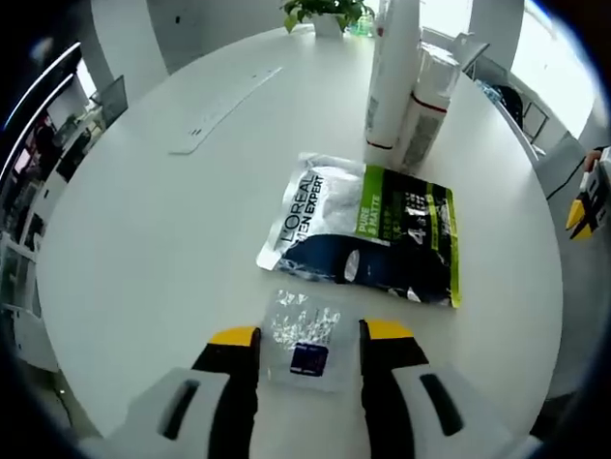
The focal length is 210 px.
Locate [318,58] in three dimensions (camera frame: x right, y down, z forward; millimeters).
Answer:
(31, -434, 384)

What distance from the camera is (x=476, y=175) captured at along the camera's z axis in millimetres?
183

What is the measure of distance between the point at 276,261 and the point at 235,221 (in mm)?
56

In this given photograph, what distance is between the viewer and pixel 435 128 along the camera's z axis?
4.69 inches

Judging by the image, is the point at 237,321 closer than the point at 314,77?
Yes

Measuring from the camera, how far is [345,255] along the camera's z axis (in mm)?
143

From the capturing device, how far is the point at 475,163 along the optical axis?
193 millimetres

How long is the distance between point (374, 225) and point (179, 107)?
430 mm

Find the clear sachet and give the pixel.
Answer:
[304, 337]

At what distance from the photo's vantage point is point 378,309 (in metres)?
0.129

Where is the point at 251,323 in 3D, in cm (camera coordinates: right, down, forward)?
(-3.8, 6.6, 13.0)

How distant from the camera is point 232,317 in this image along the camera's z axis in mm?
132

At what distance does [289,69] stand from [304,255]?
418mm

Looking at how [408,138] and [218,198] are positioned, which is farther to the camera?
[218,198]

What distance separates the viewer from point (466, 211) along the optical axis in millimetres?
160

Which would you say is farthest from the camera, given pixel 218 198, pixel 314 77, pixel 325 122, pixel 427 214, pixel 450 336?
pixel 314 77

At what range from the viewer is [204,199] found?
0.182 metres

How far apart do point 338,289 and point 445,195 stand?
140 mm
